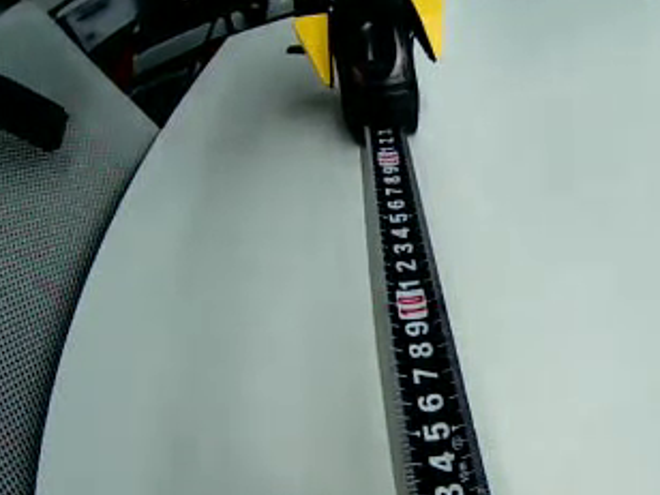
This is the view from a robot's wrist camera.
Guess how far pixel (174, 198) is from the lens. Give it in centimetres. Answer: Somewhere near 29.3 cm.
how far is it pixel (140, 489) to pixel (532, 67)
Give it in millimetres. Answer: Looks like 369 mm.
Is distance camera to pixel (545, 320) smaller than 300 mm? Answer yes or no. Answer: yes
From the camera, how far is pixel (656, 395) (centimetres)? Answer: Close to 12.1 cm.
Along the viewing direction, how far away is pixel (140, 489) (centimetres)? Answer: The camera is 15.3 cm from pixel (140, 489).
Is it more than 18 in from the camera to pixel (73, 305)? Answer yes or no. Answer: no
